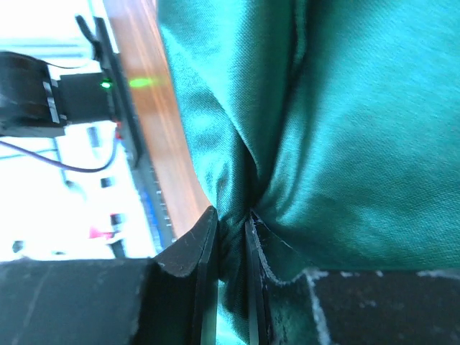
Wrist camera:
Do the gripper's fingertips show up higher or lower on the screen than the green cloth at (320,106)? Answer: lower
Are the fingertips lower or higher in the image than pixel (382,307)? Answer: higher
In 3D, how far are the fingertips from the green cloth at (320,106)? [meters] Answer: 0.077 m
